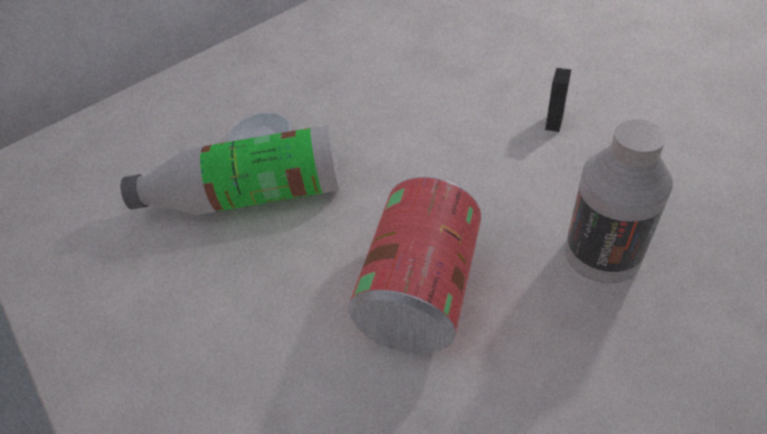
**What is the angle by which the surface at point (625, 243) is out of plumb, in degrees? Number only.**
0

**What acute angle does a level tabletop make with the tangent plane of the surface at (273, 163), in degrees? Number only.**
40

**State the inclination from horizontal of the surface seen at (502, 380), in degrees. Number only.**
0

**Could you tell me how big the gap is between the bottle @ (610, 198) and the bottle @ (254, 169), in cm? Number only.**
19.3

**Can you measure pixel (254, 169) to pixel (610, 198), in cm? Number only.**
27.7

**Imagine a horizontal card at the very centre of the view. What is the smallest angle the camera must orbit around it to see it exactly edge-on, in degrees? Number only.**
49

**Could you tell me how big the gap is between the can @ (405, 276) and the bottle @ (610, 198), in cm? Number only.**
6.6

